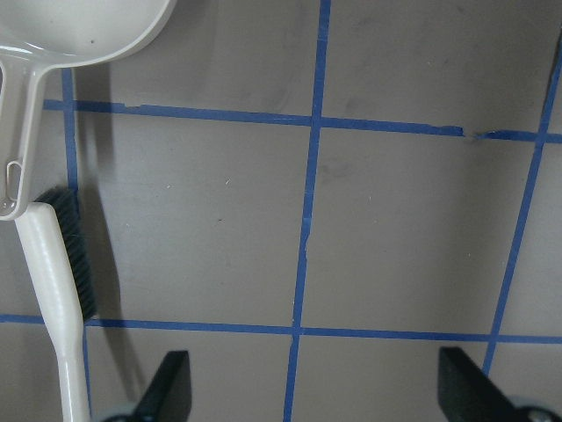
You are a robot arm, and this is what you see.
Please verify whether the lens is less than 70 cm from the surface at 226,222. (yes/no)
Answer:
Yes
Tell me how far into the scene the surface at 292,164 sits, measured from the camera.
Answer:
About 42.1 cm.
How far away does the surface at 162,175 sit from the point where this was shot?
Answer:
Roughly 41.9 cm from the viewpoint.
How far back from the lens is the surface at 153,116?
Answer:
Depth: 40.3 cm.
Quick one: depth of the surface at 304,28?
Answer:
38.6 cm or so.
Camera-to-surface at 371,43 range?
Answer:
39.2 cm.
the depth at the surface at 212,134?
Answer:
Somewhere near 40.9 cm.
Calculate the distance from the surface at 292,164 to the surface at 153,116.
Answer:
Approximately 14.7 cm.
